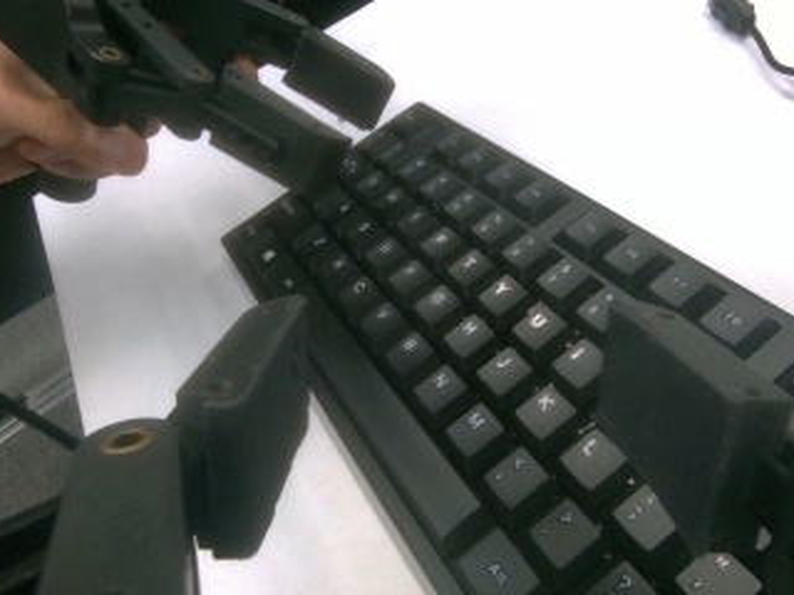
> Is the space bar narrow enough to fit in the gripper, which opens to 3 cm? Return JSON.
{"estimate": true}
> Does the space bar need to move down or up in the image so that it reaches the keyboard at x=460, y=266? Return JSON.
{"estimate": "up"}
